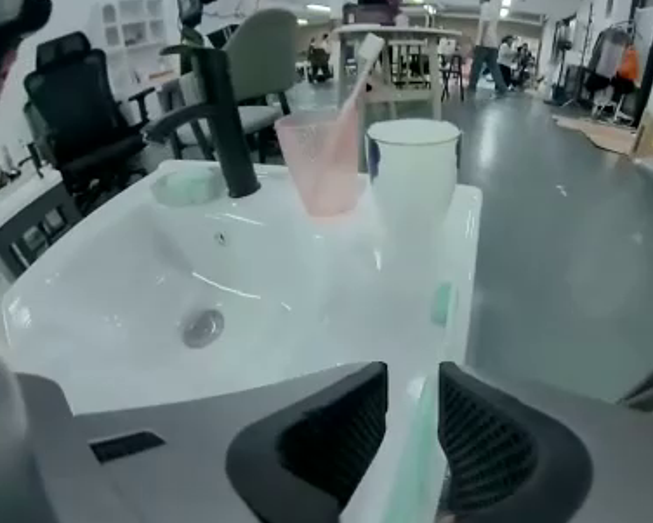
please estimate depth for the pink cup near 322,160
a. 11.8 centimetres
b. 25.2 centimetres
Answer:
b
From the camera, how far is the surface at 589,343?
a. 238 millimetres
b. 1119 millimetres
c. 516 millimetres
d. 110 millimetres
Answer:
c
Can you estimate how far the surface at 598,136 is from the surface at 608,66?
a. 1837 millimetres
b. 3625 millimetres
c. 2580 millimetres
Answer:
a
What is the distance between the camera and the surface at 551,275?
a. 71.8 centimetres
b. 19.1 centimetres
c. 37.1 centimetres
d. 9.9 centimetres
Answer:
a
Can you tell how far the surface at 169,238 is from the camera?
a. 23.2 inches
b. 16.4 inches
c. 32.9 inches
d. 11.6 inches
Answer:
b
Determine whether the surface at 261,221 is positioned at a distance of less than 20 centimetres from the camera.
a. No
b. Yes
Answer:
a
